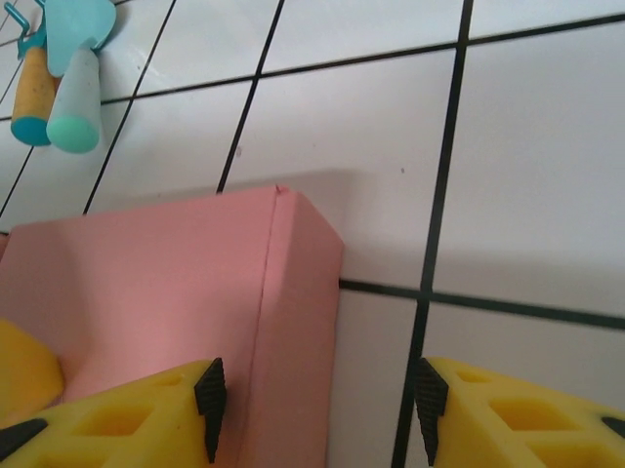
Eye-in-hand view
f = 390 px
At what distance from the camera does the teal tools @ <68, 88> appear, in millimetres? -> approximately 230 millimetres
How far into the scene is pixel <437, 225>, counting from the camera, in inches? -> approximately 5.0 inches
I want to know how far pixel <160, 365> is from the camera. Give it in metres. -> approximately 0.106 metres
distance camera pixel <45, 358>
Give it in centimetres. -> approximately 12.0 centimetres
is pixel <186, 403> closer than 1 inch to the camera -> nope
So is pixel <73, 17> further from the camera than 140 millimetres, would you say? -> yep
